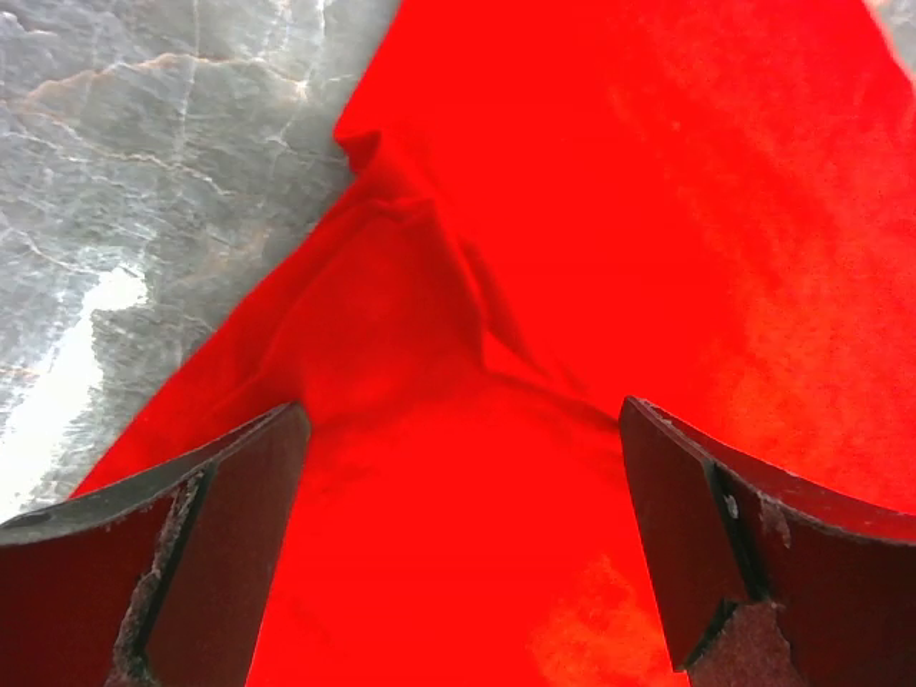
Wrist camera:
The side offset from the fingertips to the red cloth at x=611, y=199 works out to 4.9 centimetres to the right.
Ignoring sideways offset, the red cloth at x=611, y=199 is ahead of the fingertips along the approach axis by 7.2 centimetres.
